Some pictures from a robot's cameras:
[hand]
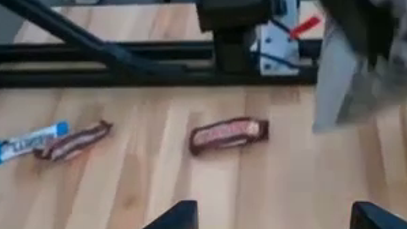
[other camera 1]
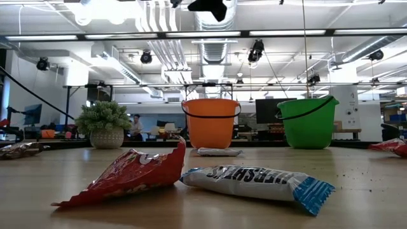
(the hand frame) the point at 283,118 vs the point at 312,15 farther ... point at 312,15
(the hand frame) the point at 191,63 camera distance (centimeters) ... 63.5
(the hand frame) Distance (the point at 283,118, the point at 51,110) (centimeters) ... 31.1
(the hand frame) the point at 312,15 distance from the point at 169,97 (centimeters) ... 25.8
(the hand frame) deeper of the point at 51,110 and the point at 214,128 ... point at 51,110
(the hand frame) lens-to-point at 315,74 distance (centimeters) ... 57.6
